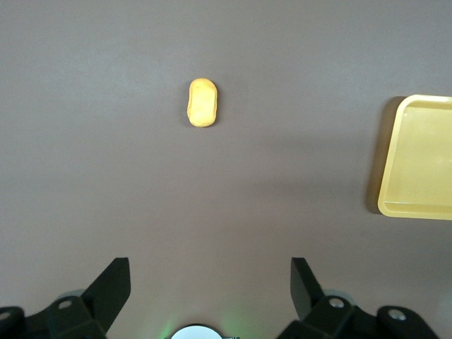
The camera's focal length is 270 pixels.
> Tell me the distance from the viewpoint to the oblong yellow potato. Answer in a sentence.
I'd say 52.1 centimeters.
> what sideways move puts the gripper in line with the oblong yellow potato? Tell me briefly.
Probably 4.1 centimeters left.
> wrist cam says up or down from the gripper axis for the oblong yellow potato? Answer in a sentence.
Head up to aim at the oblong yellow potato.
